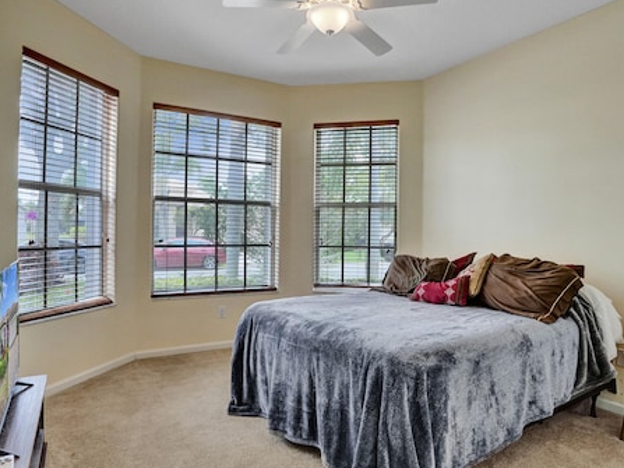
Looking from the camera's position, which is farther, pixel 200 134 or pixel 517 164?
pixel 200 134

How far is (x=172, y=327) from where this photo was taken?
4.12 m

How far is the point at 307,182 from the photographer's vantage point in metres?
4.58

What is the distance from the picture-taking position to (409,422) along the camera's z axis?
1.77 m

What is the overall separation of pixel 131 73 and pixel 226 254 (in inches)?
74.9

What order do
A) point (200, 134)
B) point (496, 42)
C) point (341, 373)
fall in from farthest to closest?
point (200, 134)
point (496, 42)
point (341, 373)

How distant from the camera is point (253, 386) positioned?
9.22ft

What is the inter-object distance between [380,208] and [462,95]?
1374 millimetres

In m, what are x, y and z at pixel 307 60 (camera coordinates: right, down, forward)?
(-0.04, -1.61, 3.90)

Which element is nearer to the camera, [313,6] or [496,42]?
[313,6]

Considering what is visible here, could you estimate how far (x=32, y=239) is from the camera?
2.99m

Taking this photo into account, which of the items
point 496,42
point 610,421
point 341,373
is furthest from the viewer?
point 496,42

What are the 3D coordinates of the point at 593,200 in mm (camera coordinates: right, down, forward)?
(2022, -242, 2983)

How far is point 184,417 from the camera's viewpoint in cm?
277

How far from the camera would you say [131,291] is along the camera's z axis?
3.88m

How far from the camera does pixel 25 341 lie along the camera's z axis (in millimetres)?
2918

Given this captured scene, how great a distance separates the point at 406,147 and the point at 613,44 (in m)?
1.96

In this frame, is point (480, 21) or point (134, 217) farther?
point (134, 217)

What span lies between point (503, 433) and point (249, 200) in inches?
125

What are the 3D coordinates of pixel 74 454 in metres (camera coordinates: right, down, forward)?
(-1.27, 1.18, 2.32)

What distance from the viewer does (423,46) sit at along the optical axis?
141 inches

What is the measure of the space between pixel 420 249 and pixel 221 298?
212cm

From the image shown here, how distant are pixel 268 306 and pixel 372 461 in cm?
121
